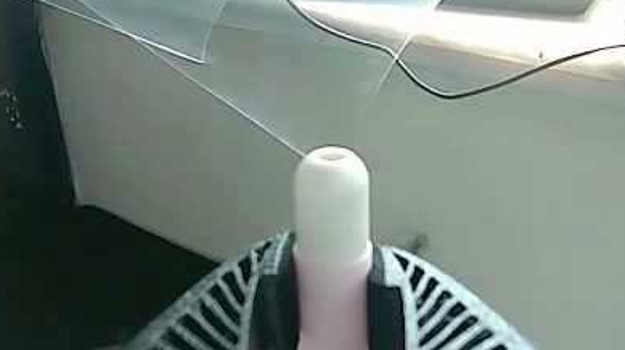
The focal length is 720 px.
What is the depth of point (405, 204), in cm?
53.9
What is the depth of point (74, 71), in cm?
72.8
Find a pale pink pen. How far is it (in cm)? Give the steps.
Location: (336, 341)
Edges: (299, 338), (367, 338)
Apparent span = 367 - 299 = 68 px
Physical span ~ 1.3 cm
Distance from the camera = focal length * physical span / apparent span = 720 * 1.3 / 68 = 13.8 cm
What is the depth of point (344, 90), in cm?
52.6
